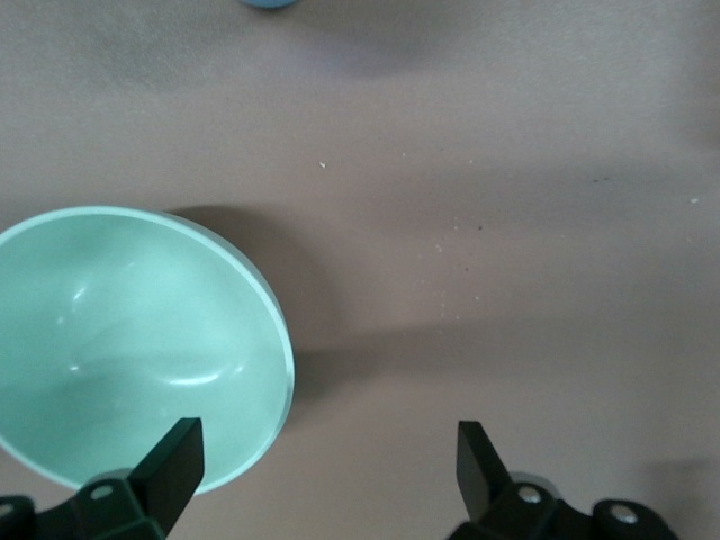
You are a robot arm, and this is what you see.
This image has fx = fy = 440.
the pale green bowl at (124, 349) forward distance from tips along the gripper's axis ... 7 cm.
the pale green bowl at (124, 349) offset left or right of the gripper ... Left 11 cm.
